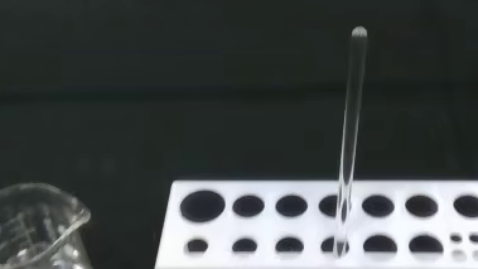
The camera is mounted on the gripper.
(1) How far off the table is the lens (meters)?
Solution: It's 0.486 meters up.
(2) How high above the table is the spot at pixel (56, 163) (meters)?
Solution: Its height is 0.000 meters.
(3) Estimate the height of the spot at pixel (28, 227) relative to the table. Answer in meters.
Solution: It's 0.058 meters up.
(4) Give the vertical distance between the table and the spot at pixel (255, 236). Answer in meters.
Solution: It's 0.089 meters up.
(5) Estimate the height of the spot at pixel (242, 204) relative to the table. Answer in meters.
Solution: It's 0.073 meters up.
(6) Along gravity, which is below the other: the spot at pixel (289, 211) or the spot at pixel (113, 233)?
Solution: It's the spot at pixel (113, 233).
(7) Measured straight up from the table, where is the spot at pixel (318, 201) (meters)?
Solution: It's 0.089 meters up.
